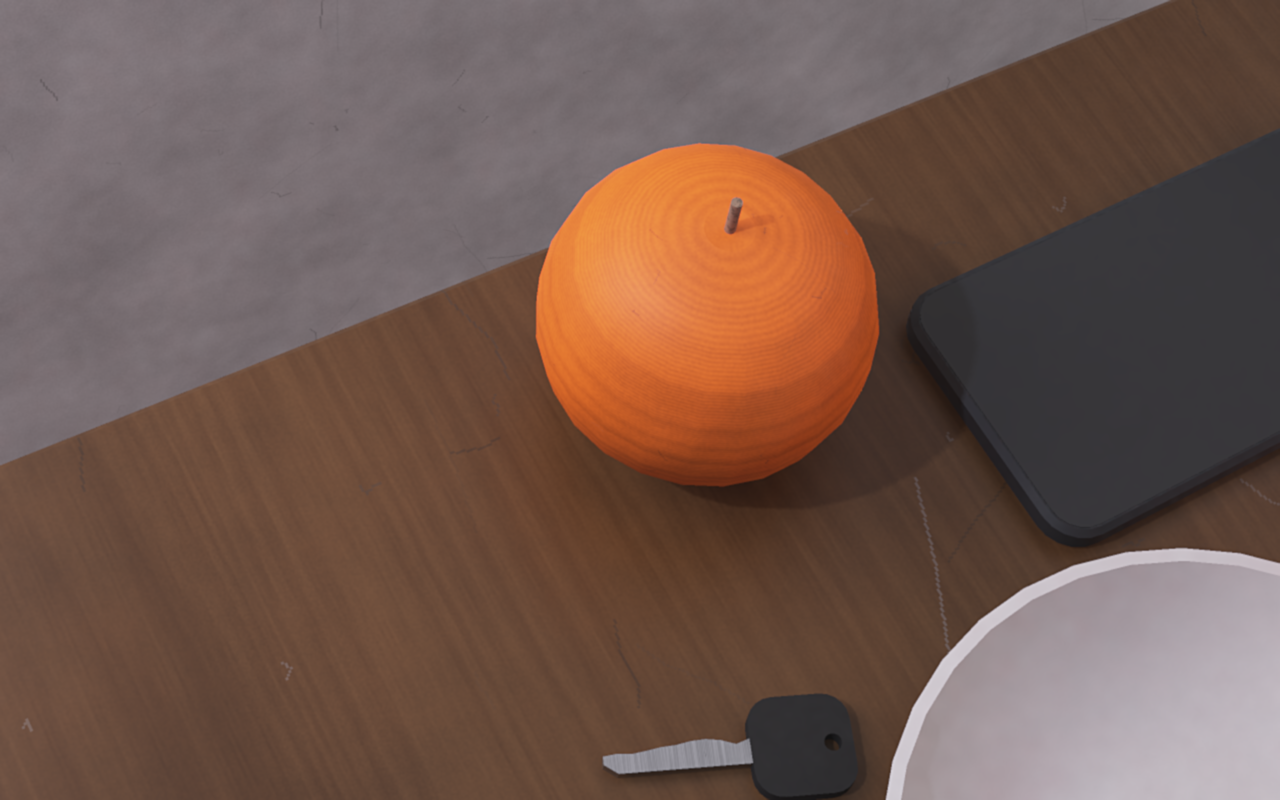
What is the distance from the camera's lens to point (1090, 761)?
48.7 centimetres

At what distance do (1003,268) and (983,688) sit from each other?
4.63 inches

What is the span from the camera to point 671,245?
0.462m

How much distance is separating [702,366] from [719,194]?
0.038 meters

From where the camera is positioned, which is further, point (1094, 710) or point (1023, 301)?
point (1023, 301)

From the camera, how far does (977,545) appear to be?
514 millimetres

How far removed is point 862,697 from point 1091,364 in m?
0.103

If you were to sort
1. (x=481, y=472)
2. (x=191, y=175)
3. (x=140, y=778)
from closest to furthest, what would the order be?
(x=140, y=778)
(x=481, y=472)
(x=191, y=175)

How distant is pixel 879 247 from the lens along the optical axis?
21.71 inches

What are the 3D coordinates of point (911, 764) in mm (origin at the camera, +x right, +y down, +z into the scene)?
(56, 75, 455)

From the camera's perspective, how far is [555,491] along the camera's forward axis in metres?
0.509

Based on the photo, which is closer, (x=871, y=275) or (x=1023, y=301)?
(x=871, y=275)

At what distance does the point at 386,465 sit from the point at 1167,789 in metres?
0.189

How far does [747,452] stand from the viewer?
47.3 centimetres

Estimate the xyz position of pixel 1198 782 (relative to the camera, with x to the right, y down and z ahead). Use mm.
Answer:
(123, 84, 487)

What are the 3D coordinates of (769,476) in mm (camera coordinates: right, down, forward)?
(30, 18, 517)

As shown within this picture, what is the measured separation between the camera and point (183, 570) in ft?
1.606

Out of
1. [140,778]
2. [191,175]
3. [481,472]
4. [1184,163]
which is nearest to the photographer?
[140,778]

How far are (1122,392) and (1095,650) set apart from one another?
0.072 m

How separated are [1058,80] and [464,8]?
34.1 centimetres

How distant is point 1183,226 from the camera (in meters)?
0.555

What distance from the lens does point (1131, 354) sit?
1.754 feet
